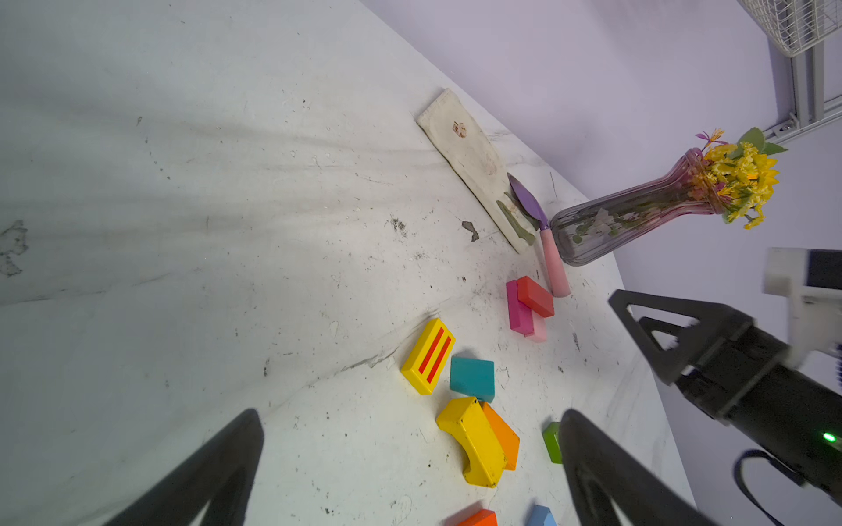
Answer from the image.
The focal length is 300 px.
Question: When painting this scene from back to front, would the thick pink handle be painted before the striped block near (422, 369)?
Answer: yes

Question: Towing the thick pink handle and the striped block near (422, 369) away from the lens together, is the striped block near (422, 369) the trailing one?
Answer: yes

Question: Sorting by position in the frame with the highest in the image listed first, which of the thick pink handle or the striped block near (422, 369) comes first?
Answer: the thick pink handle

Question: Using column numbers that increase to the right, is the column of the striped block near (422, 369) the bigger number compared with the thick pink handle?
Answer: no

Question: If the striped block near (422, 369) and the thick pink handle exchange spots in this image, where does the striped block near (422, 369) sit relative to the thick pink handle, right or left?
Answer: right

